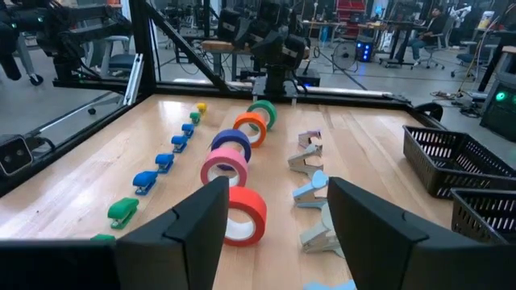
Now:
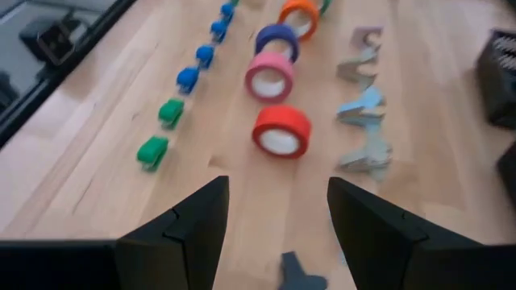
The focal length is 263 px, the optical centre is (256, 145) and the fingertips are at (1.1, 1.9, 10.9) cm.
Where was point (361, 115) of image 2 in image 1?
[316, 197]
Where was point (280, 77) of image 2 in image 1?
[235, 172]
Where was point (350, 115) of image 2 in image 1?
[306, 199]
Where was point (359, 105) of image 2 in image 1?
[312, 186]
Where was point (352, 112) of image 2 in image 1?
[307, 195]
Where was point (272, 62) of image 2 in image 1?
[227, 155]
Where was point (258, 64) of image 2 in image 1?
[214, 156]
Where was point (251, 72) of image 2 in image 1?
[207, 164]
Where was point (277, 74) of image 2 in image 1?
[232, 168]
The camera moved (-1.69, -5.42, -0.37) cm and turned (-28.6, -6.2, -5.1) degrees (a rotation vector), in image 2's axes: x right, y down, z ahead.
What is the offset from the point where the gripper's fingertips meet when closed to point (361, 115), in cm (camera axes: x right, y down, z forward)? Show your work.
In image 1: (316, 197)
Lens distortion: small
With the camera's turn undone = (316, 197) rotated by (28.6, 6.2, 5.1) degrees = (350, 69)
Disparity in y = 69 − 115 = -46 px
Pixels from centre = 69 − 145 = -76 px
Depth = (focal length × move down − pixels from centre × move ahead) ÷ disparity = (263 × (-5.42) − (-76) × (-0.37)) ÷ (-46) = (-1425.46 − 28.12) ÷ (-46) = -1453.58 ÷ (-46) = 31.6 cm
Right of the camera = (x − centre x) × depth ÷ focal length = (361 − 256) × 31.6 ÷ 263 = 12.6 cm
Down from the camera = (y − centre y) × depth ÷ focal length = (115 − 145) × 31.6 ÷ 263 = -3.6 cm
From the fingertips = (right, down, depth) − fingertips = (12.6, -3.6, 31.6) − (1.1, 1.9, 10.9) = (11.5, -5.5, 20.7) cm
Between the fingers? no
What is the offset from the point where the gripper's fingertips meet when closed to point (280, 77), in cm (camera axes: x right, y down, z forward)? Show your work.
In image 1: (235, 172)
Lens distortion: small
With the camera's turn undone = (235, 172) rotated by (28.6, 6.2, 5.1) degrees = (267, 34)
Disparity in y = 34 − 77 = -43 px
Pixels from centre = 34 − 145 = -111 px
Depth = (focal length × move down − pixels from centre × move ahead) ÷ disparity = (263 × (-5.42) − (-111) × (-0.37)) ÷ (-43) = (-1425.46 − 41.07) ÷ (-43) = -1466.53 ÷ (-43) = 34.1 cm
Right of the camera = (x − centre x) × depth ÷ focal length = (280 − 256) × 34.1 ÷ 263 = 3.1 cm
Down from the camera = (y − centre y) × depth ÷ focal length = (77 − 145) × 34.1 ÷ 263 = -8.8 cm
From the fingertips = (right, down, depth) − fingertips = (3.1, -8.8, 34.1) − (1.1, 1.9, 10.9) = (2.0, -10.7, 23.2) cm
Between the fingers? no
